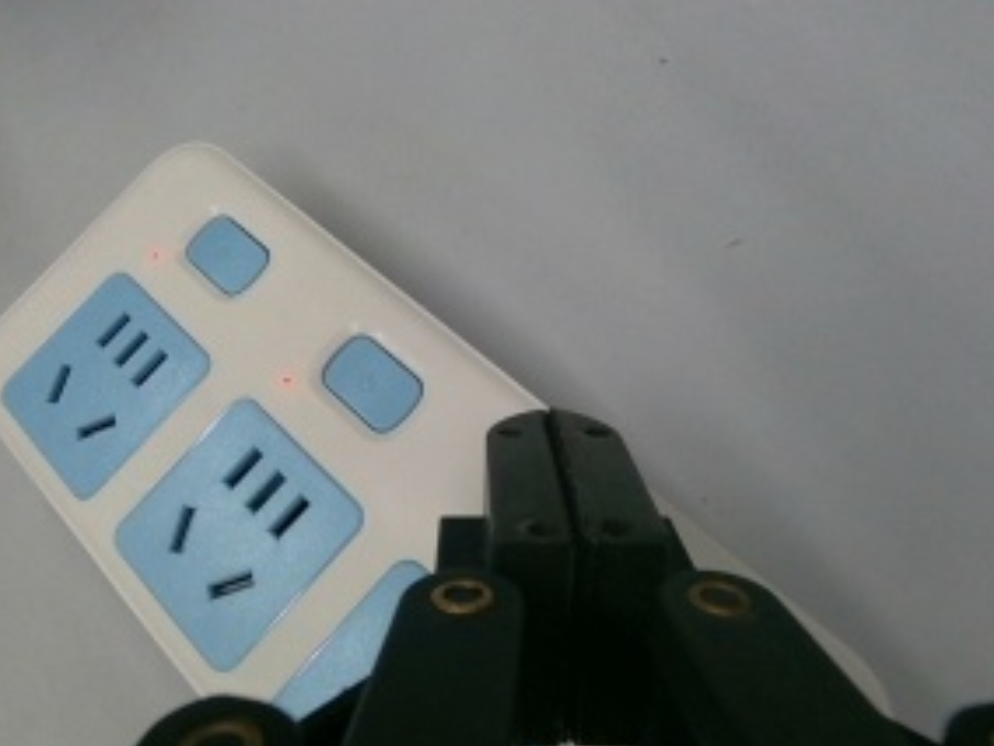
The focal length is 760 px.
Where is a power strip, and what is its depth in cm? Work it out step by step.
Pixel: (236, 404)
Endpoints: (112, 583), (366, 265)
Span in the image = √((366 − 112)² + (583 − 265)²) = 407 px
Physical span ≈ 7.0 cm
Depth = focal length × physical span ÷ span in the image = 760 × 7.0 ÷ 407 = 13.1 cm
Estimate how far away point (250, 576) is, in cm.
12.2
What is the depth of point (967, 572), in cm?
12.3
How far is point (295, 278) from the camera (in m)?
0.139
